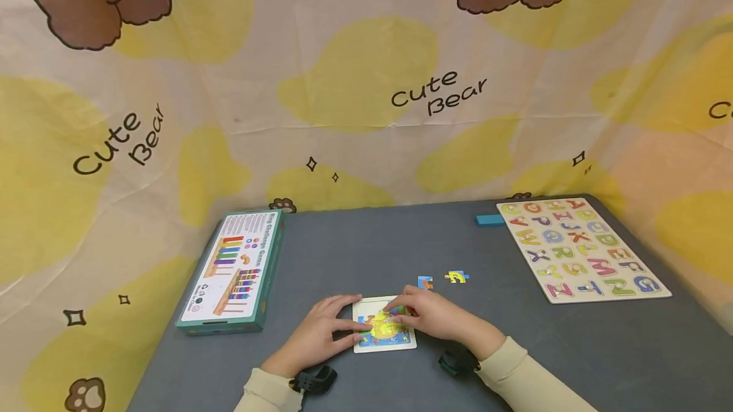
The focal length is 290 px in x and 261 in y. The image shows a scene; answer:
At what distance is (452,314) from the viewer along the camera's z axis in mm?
469

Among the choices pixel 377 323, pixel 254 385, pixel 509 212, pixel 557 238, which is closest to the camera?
pixel 254 385

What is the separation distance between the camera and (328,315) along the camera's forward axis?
1.716 ft

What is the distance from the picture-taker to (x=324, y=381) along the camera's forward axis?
465 millimetres

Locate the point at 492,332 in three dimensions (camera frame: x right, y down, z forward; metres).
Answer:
(0.188, 0.211, 0.443)

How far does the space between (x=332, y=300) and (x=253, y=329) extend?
0.16m

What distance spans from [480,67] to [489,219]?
38.5 cm

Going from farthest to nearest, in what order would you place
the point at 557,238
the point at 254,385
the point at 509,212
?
1. the point at 509,212
2. the point at 557,238
3. the point at 254,385

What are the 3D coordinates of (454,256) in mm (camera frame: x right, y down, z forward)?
(197, 127, 662)

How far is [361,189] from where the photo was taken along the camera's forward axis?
29.87 inches

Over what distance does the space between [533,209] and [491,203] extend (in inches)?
3.92

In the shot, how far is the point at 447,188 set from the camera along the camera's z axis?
2.503 ft

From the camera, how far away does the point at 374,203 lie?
80.2 centimetres

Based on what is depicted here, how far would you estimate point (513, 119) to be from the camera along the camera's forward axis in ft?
2.08

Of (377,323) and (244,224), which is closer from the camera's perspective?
(377,323)

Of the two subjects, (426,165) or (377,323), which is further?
(426,165)

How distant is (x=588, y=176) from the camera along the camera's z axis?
752 mm

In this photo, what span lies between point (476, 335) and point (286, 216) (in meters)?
0.56

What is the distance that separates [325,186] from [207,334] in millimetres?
423

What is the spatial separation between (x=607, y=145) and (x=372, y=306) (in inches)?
26.58

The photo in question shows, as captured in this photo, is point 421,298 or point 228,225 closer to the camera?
point 421,298

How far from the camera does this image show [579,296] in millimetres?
569

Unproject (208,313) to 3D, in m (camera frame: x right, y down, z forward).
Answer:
(-0.292, 0.220, 0.548)
